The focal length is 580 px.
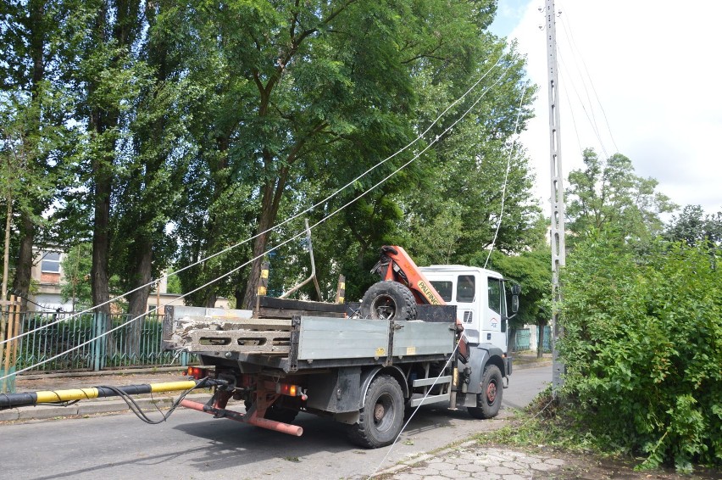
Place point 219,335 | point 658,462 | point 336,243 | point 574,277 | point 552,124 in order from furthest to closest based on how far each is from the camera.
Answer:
point 336,243, point 552,124, point 574,277, point 658,462, point 219,335

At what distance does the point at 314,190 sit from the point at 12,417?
12668mm

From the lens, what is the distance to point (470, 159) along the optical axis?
22516 mm

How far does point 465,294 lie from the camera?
406 inches

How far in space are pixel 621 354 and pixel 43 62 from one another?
14.6m

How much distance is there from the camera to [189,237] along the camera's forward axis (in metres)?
18.9

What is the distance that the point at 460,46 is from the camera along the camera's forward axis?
58.0ft

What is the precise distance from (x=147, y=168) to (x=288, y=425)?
11704mm

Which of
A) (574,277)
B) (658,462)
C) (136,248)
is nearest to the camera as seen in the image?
(658,462)

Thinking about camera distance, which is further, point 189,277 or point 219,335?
point 189,277

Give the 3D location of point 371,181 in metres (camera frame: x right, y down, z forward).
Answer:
(0.28, -1.57, 15.37)

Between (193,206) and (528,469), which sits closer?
(528,469)

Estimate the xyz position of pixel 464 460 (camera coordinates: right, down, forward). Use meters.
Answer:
(1.25, 2.67, 6.95)

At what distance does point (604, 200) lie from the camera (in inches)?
1396

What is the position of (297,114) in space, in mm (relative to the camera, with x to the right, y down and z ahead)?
(-1677, -3343, 15289)

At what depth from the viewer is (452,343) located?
356 inches

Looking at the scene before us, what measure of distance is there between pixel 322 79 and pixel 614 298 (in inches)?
330

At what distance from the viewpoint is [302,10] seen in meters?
13.7

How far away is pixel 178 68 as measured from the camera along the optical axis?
662 inches

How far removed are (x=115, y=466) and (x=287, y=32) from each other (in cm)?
1112

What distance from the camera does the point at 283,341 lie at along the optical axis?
6508mm

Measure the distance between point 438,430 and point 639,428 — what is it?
10.1ft
